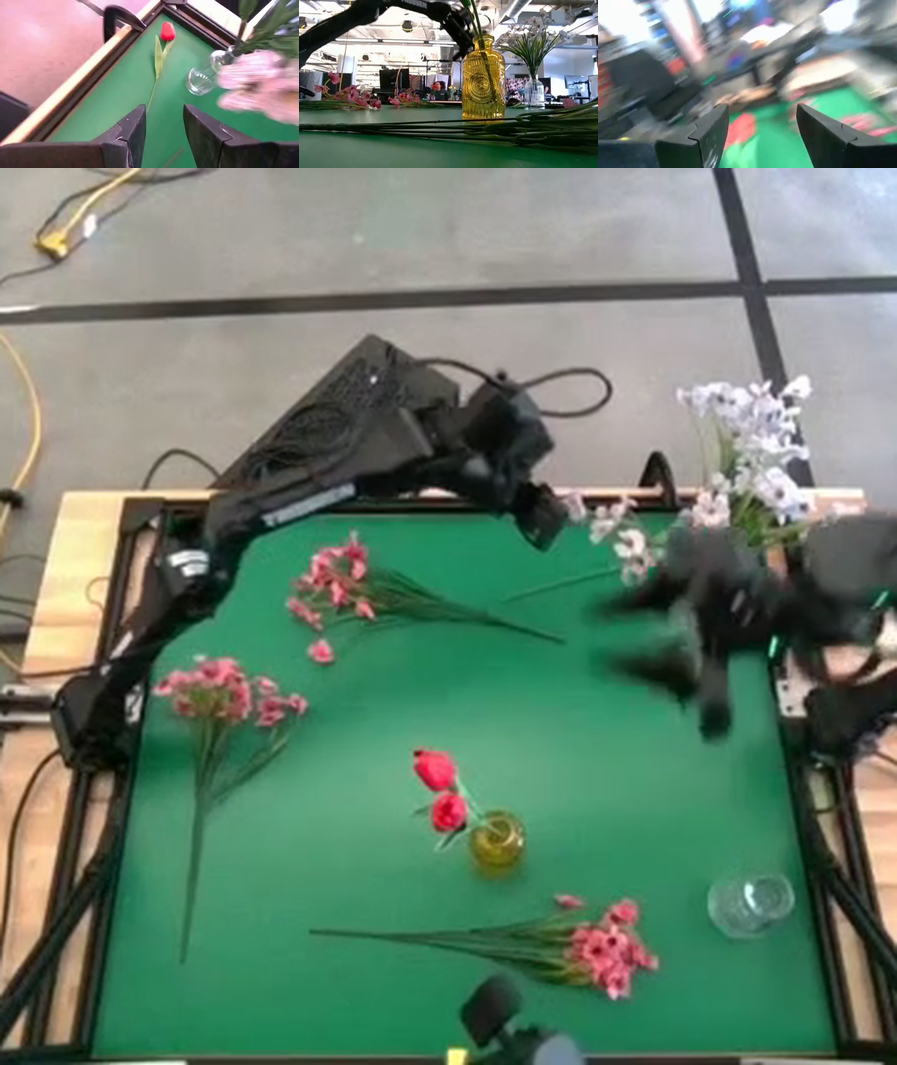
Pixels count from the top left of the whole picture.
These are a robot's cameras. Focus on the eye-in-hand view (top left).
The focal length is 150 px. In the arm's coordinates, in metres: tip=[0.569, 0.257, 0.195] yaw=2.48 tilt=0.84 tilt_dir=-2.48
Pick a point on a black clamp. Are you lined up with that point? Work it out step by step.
Black clamp: at (117, 18)
Where the gripper would land if lowered straight down: (129, 141)
Offset right in the picture ≈ -0.051 m
Offset up in the picture ≈ 0.257 m
Picture right, in the arm's axes = (cos(yaw), sin(yaw)) = (cos(2.48), sin(2.48)) = (-0.789, 0.614)
Picture up, in the arm's axes = (-sin(yaw), cos(yaw)) = (-0.614, -0.789)
Move = offset right × picture right + offset up × picture up = -0.051 × (-0.789, 0.614) + 0.257 × (-0.614, -0.789) = (-0.118, -0.234) m
New position = tip + move = (0.569, 0.257) + (-0.118, -0.234) = (0.451, 0.023) m
Length of the move = √((-0.118)² + (-0.234)²) = 0.262 m
Lined up (within 0.02 m)? 0.262 ≥ 0.02, so no
